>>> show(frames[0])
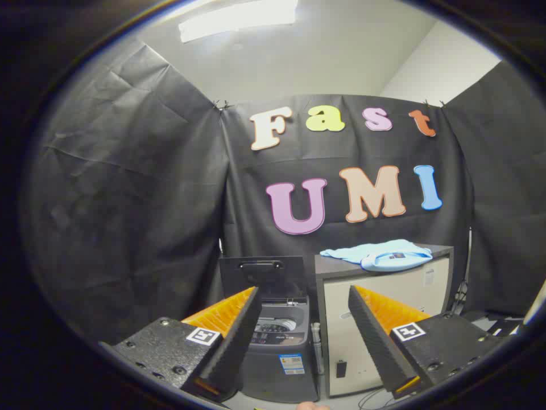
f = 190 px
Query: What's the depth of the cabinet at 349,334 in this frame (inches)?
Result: 12.5 inches
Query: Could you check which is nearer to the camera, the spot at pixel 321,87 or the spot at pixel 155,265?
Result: The spot at pixel 155,265
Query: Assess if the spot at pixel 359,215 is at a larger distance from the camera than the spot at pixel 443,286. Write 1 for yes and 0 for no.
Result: 1
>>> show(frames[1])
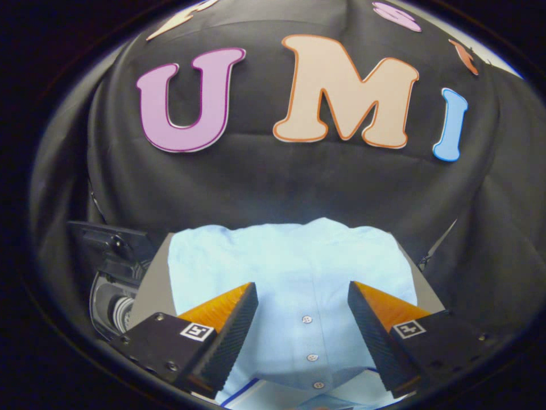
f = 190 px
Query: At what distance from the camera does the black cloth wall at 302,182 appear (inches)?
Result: 17.6 inches
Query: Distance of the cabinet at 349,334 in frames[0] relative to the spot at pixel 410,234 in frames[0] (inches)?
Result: 26.8 inches
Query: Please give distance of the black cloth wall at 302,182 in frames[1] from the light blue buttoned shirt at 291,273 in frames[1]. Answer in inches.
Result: 11.7 inches
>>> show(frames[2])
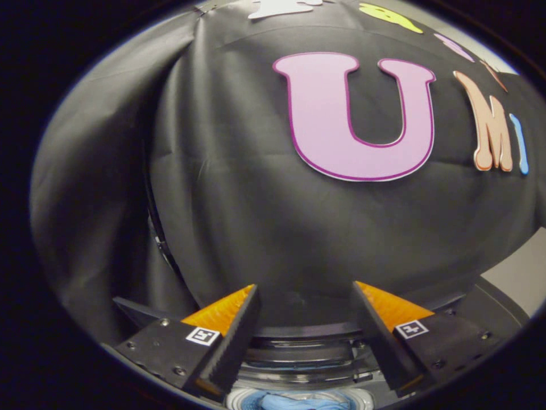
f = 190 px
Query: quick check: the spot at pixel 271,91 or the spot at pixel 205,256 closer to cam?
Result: The spot at pixel 271,91
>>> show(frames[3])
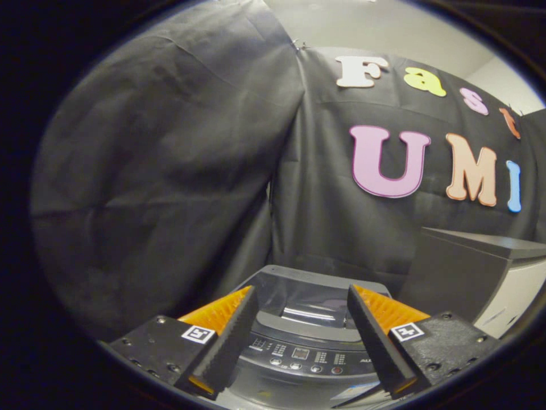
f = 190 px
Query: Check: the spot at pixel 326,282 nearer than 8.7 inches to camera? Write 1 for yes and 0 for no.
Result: 0
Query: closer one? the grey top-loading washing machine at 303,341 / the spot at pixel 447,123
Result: The grey top-loading washing machine at 303,341
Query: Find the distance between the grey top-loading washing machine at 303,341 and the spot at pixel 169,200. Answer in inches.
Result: 14.8 inches
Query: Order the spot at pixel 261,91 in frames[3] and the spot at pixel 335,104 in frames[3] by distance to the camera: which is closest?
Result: The spot at pixel 261,91 in frames[3]
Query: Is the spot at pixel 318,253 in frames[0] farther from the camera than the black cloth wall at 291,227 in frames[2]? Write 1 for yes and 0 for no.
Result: 1
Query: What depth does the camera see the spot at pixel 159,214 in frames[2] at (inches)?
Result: 11.5 inches
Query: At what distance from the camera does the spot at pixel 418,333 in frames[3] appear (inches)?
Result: 1.7 inches
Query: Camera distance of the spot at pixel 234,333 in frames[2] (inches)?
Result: 2.9 inches
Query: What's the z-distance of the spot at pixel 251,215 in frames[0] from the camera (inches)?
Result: 37.7 inches
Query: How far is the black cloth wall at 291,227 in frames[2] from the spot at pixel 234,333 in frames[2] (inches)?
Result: 10.3 inches
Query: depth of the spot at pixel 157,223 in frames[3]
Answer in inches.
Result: 12.4 inches
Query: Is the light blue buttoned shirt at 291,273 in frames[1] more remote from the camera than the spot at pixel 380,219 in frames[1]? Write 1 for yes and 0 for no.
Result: 0
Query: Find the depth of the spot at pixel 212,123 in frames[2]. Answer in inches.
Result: 11.7 inches
